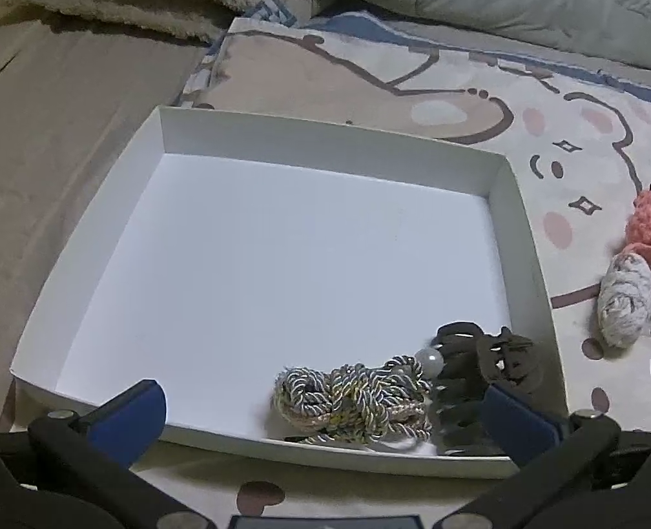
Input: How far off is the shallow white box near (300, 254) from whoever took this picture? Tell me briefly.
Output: About 0.362 m from the camera.
